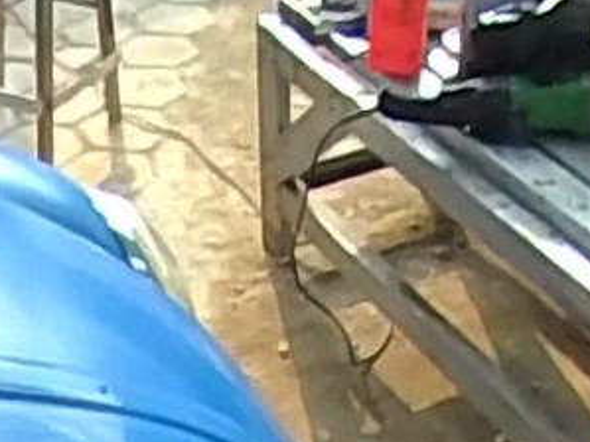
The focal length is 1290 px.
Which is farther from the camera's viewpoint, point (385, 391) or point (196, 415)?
point (385, 391)

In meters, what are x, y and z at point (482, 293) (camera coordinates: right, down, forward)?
(0.328, 0.126, 2.252)

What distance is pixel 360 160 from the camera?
2.307 metres

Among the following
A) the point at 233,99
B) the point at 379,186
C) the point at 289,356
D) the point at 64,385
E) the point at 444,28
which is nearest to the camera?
the point at 64,385

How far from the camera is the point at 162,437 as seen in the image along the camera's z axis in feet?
3.402

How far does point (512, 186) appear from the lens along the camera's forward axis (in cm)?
170.9

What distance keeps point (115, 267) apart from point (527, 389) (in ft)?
2.978

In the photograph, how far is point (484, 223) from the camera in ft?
5.656

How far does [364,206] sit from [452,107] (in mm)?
712

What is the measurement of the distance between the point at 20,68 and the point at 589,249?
5.515 feet

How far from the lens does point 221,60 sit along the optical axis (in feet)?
9.366

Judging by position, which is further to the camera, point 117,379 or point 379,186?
point 379,186

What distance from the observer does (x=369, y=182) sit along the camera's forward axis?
93.57 inches

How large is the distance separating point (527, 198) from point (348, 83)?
0.378 m

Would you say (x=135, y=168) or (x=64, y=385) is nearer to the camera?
(x=64, y=385)

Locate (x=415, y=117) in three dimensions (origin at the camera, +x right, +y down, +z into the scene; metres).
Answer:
(0.168, -0.144, 1.790)

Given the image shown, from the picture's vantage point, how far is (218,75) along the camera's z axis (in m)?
2.800

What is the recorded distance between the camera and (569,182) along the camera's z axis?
65.93 inches

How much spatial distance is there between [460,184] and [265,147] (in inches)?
20.41

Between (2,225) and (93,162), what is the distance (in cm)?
137.1

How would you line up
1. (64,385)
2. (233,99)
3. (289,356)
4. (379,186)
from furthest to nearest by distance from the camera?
1. (233,99)
2. (379,186)
3. (289,356)
4. (64,385)

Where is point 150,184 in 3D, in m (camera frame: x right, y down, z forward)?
(-0.285, -0.072, 2.552)

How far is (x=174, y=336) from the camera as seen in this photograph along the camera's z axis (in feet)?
4.155
